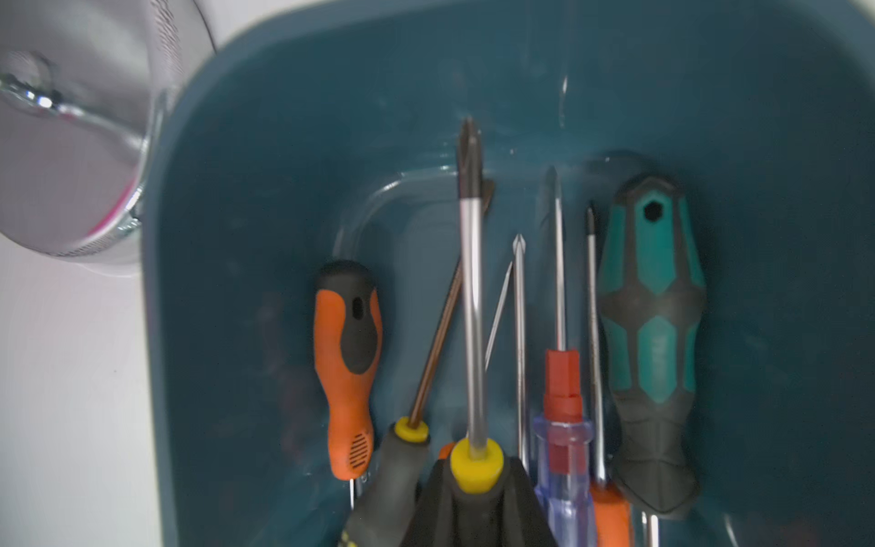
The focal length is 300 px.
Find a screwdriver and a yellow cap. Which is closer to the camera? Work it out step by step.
Screwdriver: pixel (651, 278), depth ≈ 9.8 cm
Yellow cap: pixel (475, 473), depth ≈ 7.5 cm
Compare the depths: 7.5 < 9.8
Closer to the camera: yellow cap
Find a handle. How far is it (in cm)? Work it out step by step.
Position in the image: (347, 325)
Edges: (348, 260), (348, 479)
Apparent size = 479 - 260 = 219 px
Actual size ≈ 8.4 cm
Distance = focal length × actual size / apparent size = 300 × 8.4 / 219 = 11.5 cm
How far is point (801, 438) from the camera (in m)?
0.074
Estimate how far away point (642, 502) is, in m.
0.104
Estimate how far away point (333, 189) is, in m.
0.113
